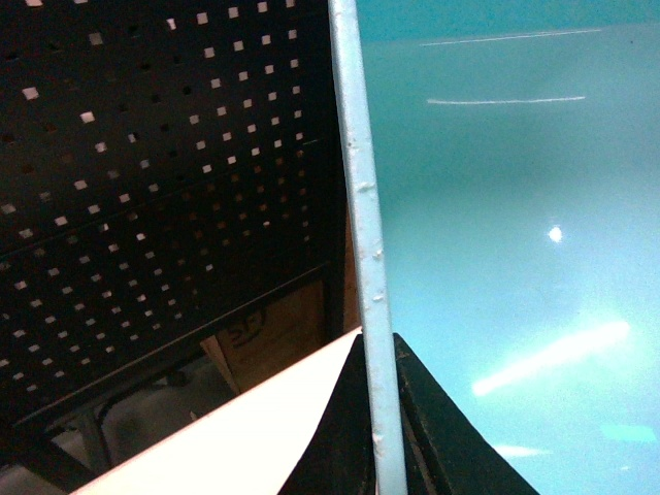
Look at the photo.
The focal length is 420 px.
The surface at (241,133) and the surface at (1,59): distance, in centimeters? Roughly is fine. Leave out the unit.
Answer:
25
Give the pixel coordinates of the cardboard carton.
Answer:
(274,334)
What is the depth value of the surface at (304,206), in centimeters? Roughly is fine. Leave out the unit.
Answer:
72
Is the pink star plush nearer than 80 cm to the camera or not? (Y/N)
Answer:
no pink star plush in this image
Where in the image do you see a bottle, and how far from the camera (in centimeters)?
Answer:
bottle not found
